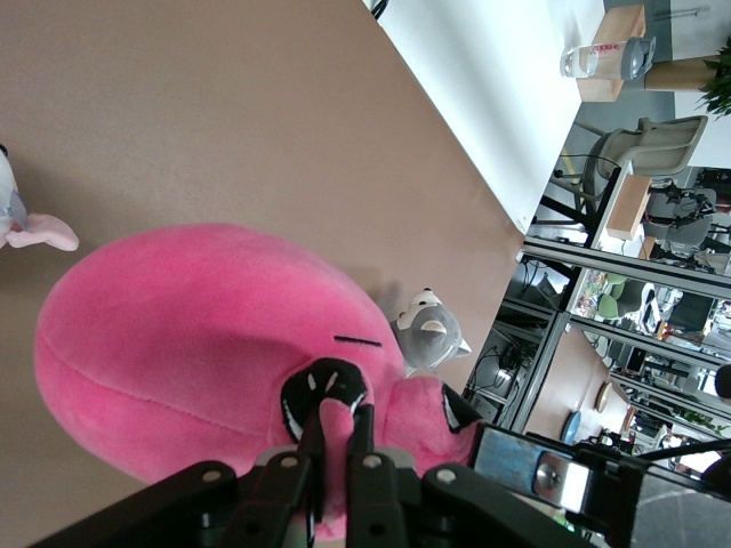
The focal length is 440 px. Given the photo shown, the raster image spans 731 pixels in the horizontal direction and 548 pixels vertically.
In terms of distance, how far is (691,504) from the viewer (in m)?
0.227

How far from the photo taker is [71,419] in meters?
0.170

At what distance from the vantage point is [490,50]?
0.835m

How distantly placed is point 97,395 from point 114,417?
0.011m

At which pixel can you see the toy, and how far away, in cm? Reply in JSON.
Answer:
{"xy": [207, 331], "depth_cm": 18.1}

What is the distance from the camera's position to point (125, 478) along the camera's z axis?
507mm

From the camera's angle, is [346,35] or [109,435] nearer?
[109,435]

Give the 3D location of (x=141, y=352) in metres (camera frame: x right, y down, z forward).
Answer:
(-0.090, 0.029, 0.174)

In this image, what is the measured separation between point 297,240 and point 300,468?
52.1 centimetres

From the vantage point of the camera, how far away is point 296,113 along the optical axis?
0.568m

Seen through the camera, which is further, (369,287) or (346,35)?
(369,287)

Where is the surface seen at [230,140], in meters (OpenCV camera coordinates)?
(-0.161, -0.160, 0.512)

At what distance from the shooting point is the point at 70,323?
17.4 cm

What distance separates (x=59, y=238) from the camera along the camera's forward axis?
0.964 ft

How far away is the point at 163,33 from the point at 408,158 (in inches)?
16.21

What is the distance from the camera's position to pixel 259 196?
1.835 ft

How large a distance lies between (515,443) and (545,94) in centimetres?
98.8

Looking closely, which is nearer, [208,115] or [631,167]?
[208,115]
